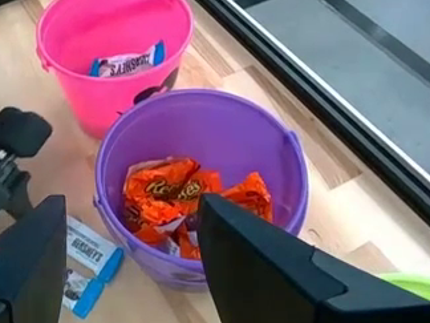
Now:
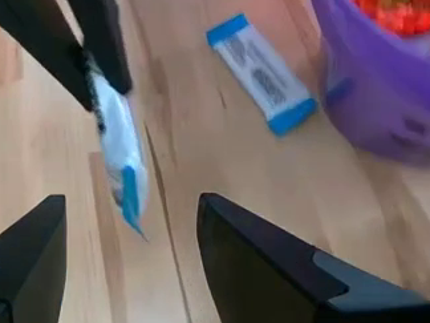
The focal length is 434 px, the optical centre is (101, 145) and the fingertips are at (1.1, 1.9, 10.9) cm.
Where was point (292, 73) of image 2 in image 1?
[100, 236]
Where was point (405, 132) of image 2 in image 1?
[177, 280]
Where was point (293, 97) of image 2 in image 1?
[107, 251]
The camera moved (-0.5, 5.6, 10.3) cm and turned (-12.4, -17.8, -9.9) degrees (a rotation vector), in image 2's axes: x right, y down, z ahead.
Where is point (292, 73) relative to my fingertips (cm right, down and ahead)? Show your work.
Match in image 1: (100, 236)
Lens distortion: small
Corrected for the turn = (100, 236) rotated by (12.4, 17.8, 9.9) degrees = (229, 153)
Disparity in y = 153 - 73 = 80 px
Pixels from centre = 153 - 145 = 8 px
Depth = (focal length × move down - pixels from centre × move ahead) / disparity = (434 × 5.6 - 8 × 10.3) / 80 = (2430.4 - 82.4) / 80 = 2348 / 80 = 29.4 cm
Right of the camera = (x - centre x) × depth / focal length = (292 - 101) × 29.4 / 434 = 12.9 cm
Down from the camera = (y - centre y) × depth / focal length = (73 - 145) × 29.4 / 434 = -4.9 cm
From the fingertips = (right, down, depth) - fingertips = (12.9, -4.9, 29.4) - (1.1, 1.9, 10.9) = (11.8, -6.8, 18.5) cm
Between the fingers? no
